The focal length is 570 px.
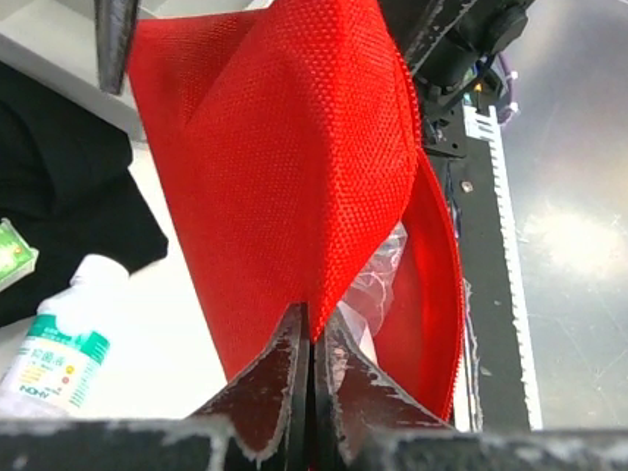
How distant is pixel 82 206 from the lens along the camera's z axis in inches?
14.59

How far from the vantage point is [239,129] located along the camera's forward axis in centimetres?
13.7

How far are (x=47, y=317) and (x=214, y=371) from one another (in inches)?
4.31

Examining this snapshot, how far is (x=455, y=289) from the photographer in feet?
0.60

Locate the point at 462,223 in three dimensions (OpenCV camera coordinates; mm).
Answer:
(131, -10, 502)

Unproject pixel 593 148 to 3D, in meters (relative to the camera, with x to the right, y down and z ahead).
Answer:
(0.306, -0.095, 0.621)

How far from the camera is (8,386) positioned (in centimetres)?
29.2

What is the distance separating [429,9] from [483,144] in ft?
1.41

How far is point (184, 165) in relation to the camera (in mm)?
162

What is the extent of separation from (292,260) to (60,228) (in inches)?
10.72

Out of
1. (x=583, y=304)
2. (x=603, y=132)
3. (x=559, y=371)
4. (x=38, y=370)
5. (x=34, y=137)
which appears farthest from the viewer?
(x=603, y=132)

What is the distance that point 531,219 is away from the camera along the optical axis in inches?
21.15

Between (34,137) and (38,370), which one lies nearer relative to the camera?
(38,370)

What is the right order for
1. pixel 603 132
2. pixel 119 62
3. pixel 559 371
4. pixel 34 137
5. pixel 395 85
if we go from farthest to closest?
pixel 603 132 > pixel 559 371 > pixel 34 137 > pixel 119 62 > pixel 395 85

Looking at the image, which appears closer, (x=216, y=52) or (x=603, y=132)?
(x=216, y=52)

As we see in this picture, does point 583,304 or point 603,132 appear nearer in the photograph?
point 583,304

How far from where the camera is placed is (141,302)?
0.37 m

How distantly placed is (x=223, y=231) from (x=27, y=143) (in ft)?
0.83

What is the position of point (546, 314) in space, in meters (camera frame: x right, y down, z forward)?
(0.202, 0.069, 0.494)

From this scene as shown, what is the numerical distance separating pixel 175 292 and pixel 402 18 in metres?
0.28

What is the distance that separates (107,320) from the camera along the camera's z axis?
327 mm

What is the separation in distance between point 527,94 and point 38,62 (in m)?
0.48

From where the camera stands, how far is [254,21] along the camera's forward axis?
140 millimetres
